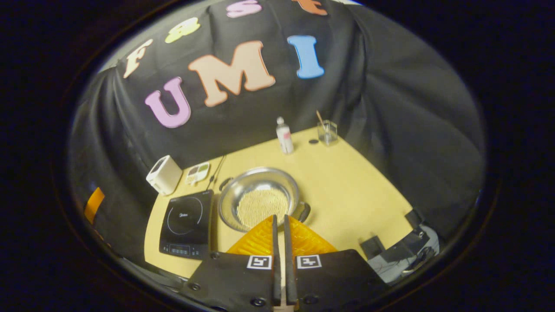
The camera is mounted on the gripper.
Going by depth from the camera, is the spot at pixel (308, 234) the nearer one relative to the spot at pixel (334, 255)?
No
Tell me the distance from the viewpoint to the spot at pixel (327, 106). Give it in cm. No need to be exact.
73cm
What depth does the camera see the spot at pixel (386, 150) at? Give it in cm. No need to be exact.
72cm
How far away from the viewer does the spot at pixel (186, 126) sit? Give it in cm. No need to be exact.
65cm
